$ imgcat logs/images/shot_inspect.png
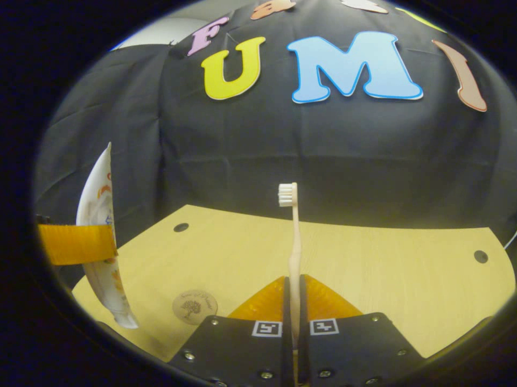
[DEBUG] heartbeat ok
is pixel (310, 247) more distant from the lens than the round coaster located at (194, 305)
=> Yes.
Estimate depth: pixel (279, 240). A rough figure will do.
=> ~41 cm.
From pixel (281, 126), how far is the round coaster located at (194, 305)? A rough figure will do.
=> ~55 cm.
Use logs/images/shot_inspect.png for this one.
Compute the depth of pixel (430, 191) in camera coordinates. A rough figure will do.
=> ~28 cm.
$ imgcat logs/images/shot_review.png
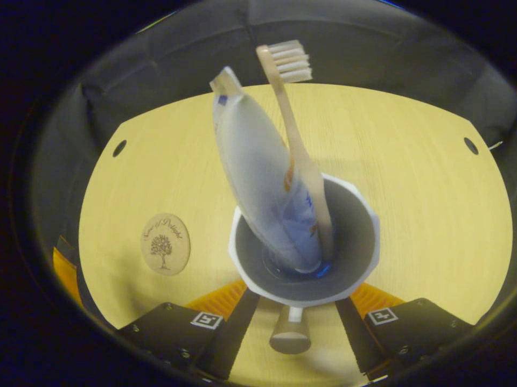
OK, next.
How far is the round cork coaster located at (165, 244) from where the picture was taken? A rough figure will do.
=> ~20 cm.
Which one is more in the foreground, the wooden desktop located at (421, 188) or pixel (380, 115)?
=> The wooden desktop located at (421, 188).
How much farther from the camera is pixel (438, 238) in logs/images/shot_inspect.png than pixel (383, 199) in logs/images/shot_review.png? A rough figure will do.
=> 7 cm.
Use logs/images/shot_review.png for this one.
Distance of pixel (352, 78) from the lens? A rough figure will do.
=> ~27 cm.
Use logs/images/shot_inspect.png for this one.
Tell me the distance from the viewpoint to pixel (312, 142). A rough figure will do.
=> ~44 cm.
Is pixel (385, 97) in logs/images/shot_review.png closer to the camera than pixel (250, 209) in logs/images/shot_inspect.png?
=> Yes.
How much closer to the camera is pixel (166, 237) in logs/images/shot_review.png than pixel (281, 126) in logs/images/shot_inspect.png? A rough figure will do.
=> 28 cm.
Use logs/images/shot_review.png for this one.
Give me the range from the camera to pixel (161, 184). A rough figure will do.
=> ~25 cm.
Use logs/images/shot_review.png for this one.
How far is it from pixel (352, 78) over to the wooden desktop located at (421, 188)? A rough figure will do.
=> ~32 cm.
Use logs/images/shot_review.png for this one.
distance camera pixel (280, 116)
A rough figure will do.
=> ~25 cm.
